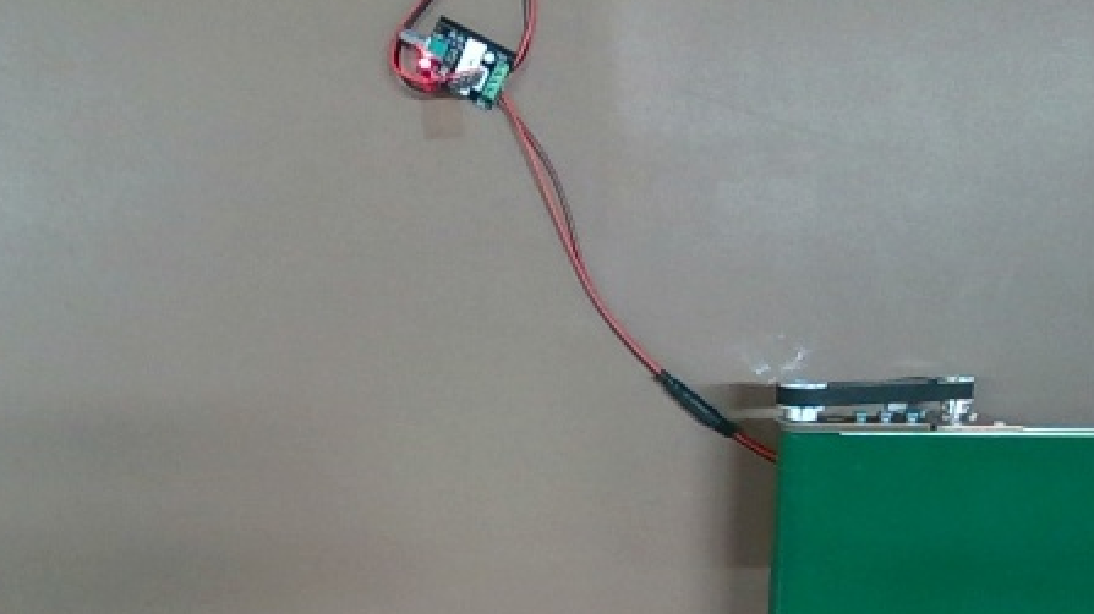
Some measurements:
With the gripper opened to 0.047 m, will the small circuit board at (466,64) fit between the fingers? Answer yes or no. yes
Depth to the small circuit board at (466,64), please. It's about 0.539 m away.
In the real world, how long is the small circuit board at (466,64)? About 0.056 m, I think.
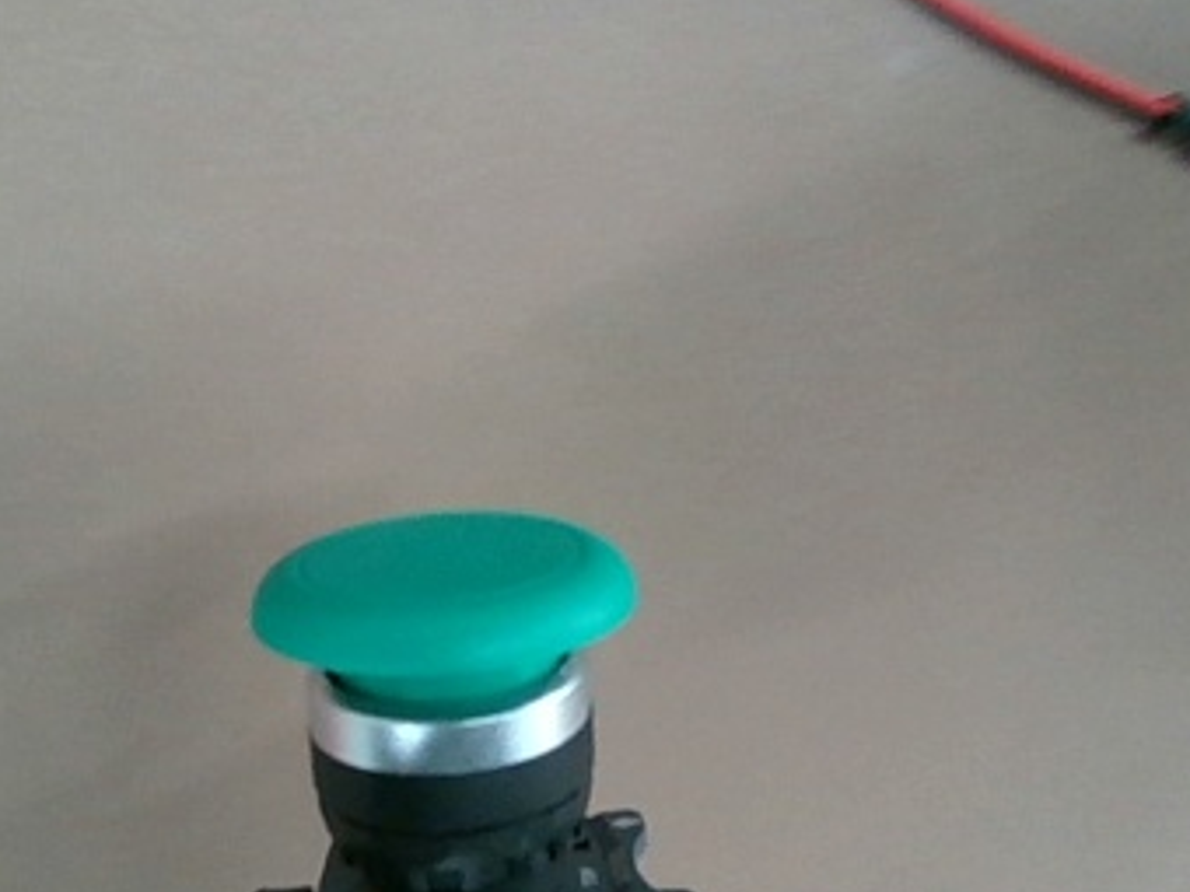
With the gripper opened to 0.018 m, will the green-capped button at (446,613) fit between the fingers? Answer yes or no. no
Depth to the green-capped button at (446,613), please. It's about 0.133 m away.
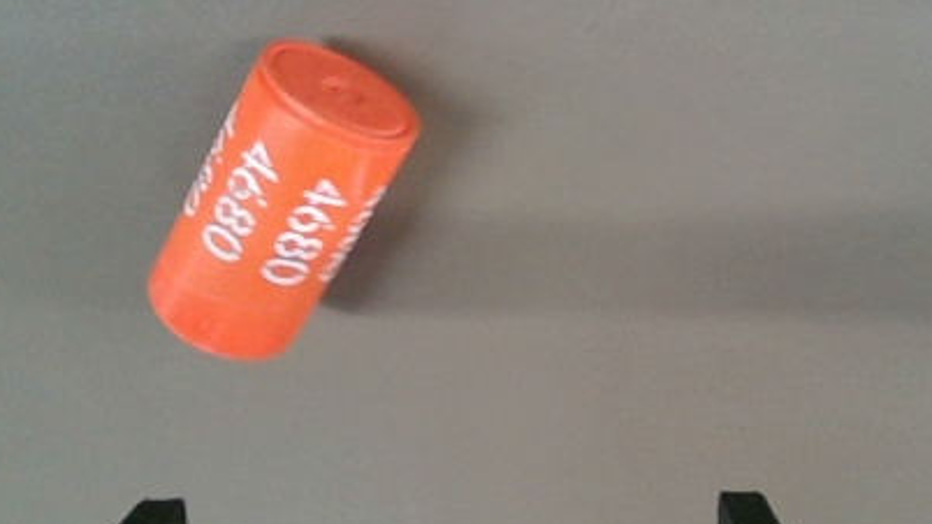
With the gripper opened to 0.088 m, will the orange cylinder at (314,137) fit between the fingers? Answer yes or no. yes
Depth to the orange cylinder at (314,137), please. It's about 0.219 m away.
